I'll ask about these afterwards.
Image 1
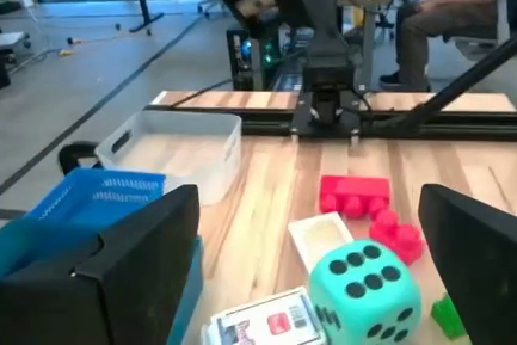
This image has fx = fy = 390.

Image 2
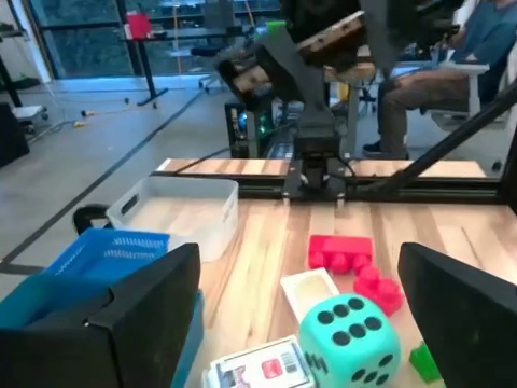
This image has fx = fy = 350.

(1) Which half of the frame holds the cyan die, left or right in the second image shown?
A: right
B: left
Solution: A: right
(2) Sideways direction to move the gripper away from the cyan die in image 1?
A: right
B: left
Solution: B: left
